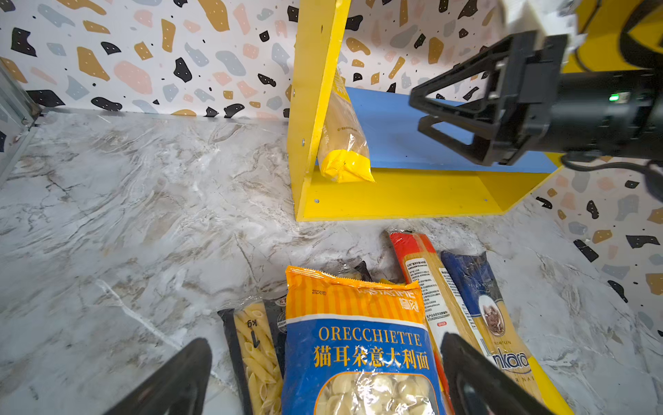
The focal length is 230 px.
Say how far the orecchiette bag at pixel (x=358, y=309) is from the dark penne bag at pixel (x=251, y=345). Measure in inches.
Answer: The distance is about 5.1 inches.
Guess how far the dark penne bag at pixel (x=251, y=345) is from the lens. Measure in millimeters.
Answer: Roughly 268 millimeters from the viewpoint.
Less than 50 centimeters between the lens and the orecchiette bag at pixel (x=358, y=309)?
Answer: yes
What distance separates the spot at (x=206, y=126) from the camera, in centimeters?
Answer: Around 51.5 centimeters.
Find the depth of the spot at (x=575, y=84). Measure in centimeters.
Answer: About 17.2 centimeters from the camera.
